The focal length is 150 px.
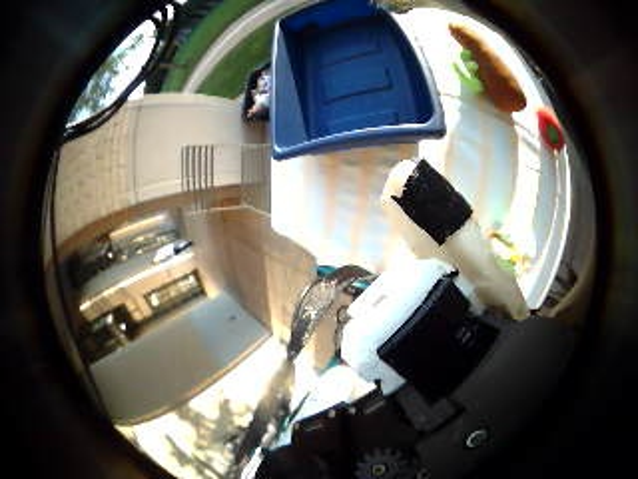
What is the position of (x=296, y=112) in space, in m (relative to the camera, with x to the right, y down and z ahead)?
(-0.040, -0.228, 0.230)

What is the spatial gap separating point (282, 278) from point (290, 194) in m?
1.687

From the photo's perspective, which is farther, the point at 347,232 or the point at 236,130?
the point at 236,130

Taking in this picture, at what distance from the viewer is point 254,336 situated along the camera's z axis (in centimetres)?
269.0

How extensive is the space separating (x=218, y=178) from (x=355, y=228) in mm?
1317

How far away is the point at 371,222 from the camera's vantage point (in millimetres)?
261

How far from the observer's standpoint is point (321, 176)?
0.289 meters

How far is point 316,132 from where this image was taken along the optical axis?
25.8cm

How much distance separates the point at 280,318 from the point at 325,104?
105.55 inches

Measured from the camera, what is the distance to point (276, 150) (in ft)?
0.689

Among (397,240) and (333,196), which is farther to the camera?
(333,196)

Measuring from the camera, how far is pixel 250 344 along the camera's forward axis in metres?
2.517

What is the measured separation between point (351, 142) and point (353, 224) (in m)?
0.155

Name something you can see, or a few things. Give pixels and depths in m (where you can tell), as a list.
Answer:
- blue container [349, 80]
- vent [190, 170]
- white table [339, 200]: 0.282 m

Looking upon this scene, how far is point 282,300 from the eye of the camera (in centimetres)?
203.2

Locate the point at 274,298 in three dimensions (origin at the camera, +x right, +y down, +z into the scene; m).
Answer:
(-0.663, 0.950, 2.154)

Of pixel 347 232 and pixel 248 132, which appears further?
pixel 248 132

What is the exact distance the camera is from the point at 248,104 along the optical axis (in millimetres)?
1000
